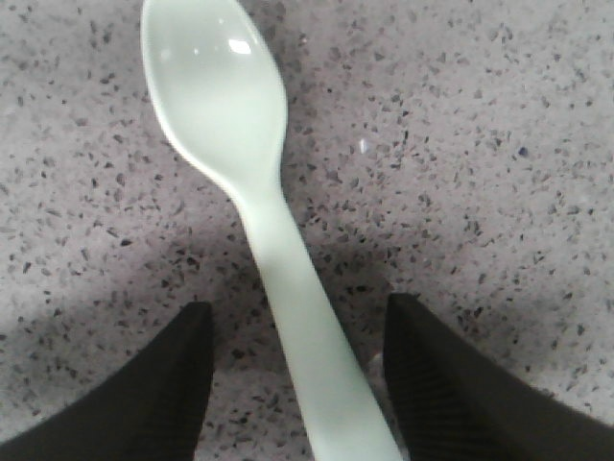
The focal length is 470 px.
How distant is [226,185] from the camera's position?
4.95 inches

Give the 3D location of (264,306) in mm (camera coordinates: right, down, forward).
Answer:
(-9, 27, 134)

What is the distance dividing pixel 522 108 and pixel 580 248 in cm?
4.6

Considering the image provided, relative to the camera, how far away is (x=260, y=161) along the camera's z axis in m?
0.127

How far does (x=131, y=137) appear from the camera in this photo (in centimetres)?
13.0

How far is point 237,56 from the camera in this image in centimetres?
12.6

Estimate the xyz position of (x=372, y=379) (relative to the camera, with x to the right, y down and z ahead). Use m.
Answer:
(0.023, 0.052, 0.146)

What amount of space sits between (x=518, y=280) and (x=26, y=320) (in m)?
0.140

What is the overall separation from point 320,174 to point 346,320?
4.3cm

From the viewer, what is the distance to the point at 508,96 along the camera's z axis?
0.145m

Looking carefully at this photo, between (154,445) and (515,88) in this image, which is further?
(515,88)

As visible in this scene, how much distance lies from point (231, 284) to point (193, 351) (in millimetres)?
35

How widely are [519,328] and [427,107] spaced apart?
0.238 feet

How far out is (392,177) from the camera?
0.140 meters

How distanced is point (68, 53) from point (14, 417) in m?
0.103

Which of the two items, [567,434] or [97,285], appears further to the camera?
[97,285]

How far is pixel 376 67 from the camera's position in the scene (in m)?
0.141

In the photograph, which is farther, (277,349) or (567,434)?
(277,349)

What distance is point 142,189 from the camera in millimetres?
129

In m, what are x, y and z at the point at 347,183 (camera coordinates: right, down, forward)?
(0.015, -0.008, 0.138)

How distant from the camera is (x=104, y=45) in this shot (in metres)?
0.134
